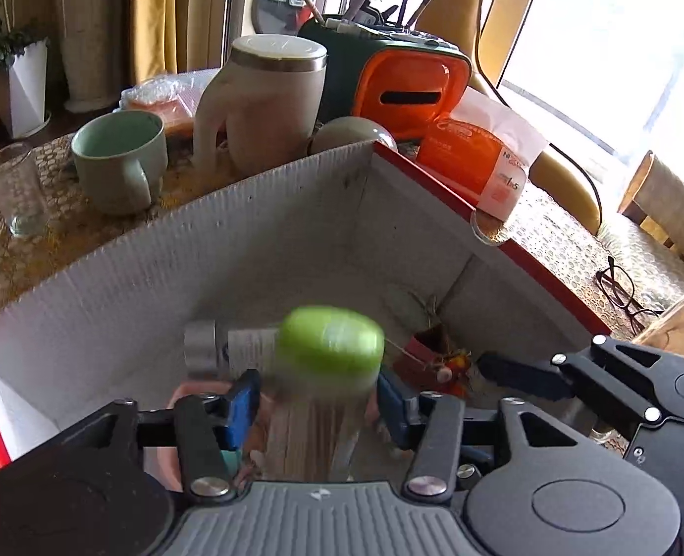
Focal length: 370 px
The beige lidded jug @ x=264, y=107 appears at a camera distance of 28.2 centimeters.
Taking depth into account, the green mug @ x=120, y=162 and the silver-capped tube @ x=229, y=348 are 16.9 centimeters apart.
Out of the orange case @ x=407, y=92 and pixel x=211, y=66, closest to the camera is the orange case @ x=407, y=92.
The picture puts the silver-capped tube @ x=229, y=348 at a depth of 19.7 centimeters.
